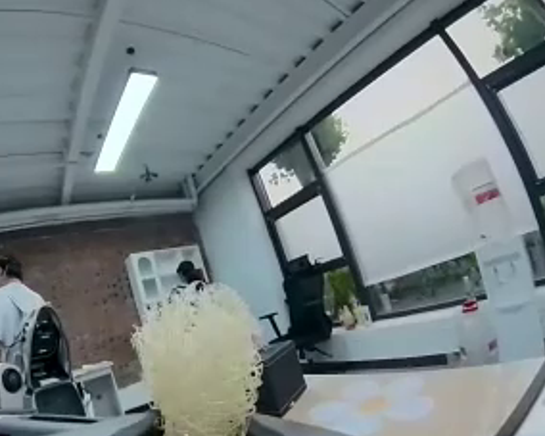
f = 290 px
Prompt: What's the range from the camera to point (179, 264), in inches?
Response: 141.6 in

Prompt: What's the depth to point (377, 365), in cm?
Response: 249.6 cm

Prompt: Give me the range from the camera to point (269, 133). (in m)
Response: 3.428 m

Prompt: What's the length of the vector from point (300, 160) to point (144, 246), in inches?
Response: 89.6 in

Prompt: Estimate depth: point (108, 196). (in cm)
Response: 363.8 cm

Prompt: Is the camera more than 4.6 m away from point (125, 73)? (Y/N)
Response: N

